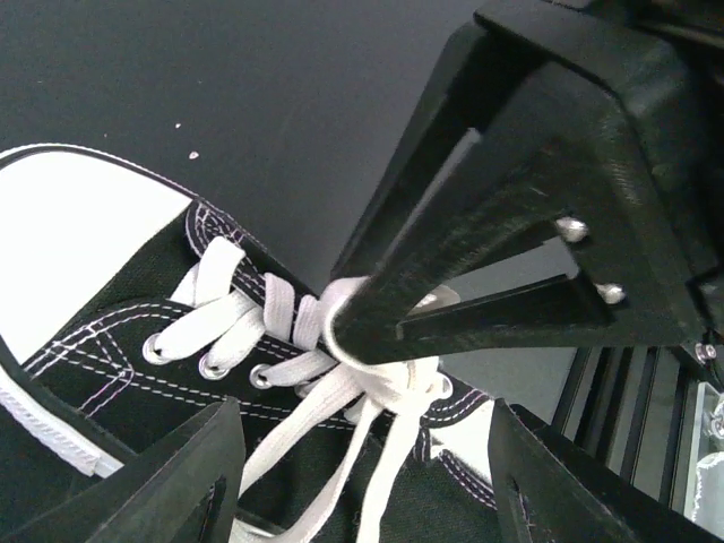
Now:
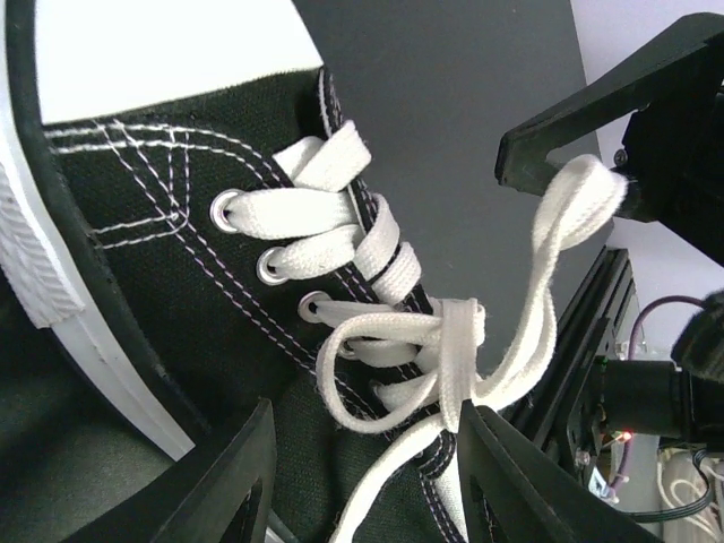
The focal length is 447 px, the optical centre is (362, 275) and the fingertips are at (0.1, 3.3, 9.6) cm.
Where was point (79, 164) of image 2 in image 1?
[49, 376]
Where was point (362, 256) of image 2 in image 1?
[270, 326]
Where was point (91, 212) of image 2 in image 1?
[70, 399]
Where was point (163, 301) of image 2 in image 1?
[143, 428]
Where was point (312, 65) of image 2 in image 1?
[176, 213]
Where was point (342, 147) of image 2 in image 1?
[213, 262]
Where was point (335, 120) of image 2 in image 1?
[202, 244]
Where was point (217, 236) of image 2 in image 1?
[160, 370]
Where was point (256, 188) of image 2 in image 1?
[167, 325]
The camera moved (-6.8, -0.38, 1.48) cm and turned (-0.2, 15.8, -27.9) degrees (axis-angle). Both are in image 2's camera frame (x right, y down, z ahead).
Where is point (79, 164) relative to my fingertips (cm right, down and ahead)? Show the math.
Match in image 1: (49, 376)
Lens distortion: small
With the camera's turn undone = (49, 376) rotated by (0.2, -15.8, 27.9) degrees = (-198, 163)
Parallax in x = -198 − 79 = -277 px
Pixels from centre = -198 − 362 = -560 px
Depth = (focal length × move right − pixels from centre × move ahead) ÷ parallax = (447 × (-6.8) − (-560) × 1.48) ÷ (-277) = (-3039.6 − (-828.8)) ÷ (-277) = -2210.8 ÷ (-277) = 8.0 cm
Right of the camera = (x − centre x) × depth ÷ focal length = (79 − 362) × 8.0 ÷ 447 = -5.1 cm
Down from the camera = (y − centre y) × depth ÷ focal length = (164 − 275) × 8.0 ÷ 447 = -2.0 cm
Offset = (right, down, depth) − fingertips = (-5.1, -2.0, 8.0) − (0.1, 3.3, 9.6) = (-5.2, -5.3, -1.6) cm
Between the fingers? no
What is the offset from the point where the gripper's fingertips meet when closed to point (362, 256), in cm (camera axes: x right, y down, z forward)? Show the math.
Match in image 1: (270, 326)
Lens distortion: small
With the camera's turn undone = (270, 326) rotated by (0.2, -15.8, 27.9) degrees = (120, 244)
Parallax in x = 120 − 362 = -242 px
Pixels from centre = 120 − 362 = -242 px
Depth = (focal length × move right − pixels from centre × move ahead) ÷ parallax = (447 × (-6.8) − (-242) × 1.48) ÷ (-242) = (-3039.6 − (-358.16)) ÷ (-242) = -2681.44 ÷ (-242) = 11.1 cm
Right of the camera = (x − centre x) × depth ÷ focal length = (362 − 362) × 11.1 ÷ 447 = 0.0 cm
Down from the camera = (y − centre y) × depth ÷ focal length = (256 − 275) × 11.1 ÷ 447 = -0.5 cm
Offset = (right, down, depth) − fingertips = (0.0, -0.5, 11.1) − (0.1, 3.3, 9.6) = (-0.1, -3.8, 1.5) cm
Between the fingers? no
